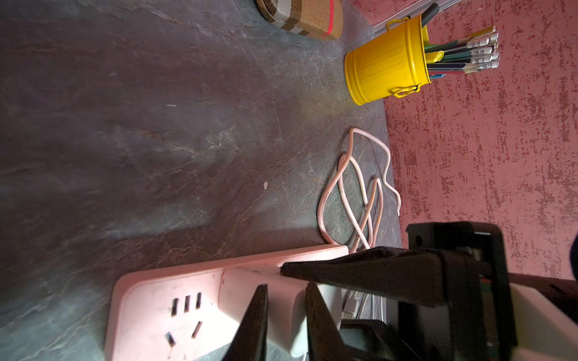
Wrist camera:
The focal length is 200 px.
Euclidean distance the plaid case at (307, 16) to the white charging adapter at (285, 303) (cm) = 25.7
how much farther the plaid case at (307, 16) is than the pink power strip at (162, 291) (cm) = 12.0
the white charging adapter at (285, 303) distance to camera (cm) = 9.0
the point at (213, 242) to the point at (390, 270) depth separation (cm) = 5.6
proximity winner the point at (374, 81) vs the point at (53, 19) = point at (53, 19)
measured depth of the point at (347, 45) (cm) = 37.6
the point at (89, 43) depth (cm) = 11.0
the point at (442, 142) depth from viewpoint (cm) = 52.8
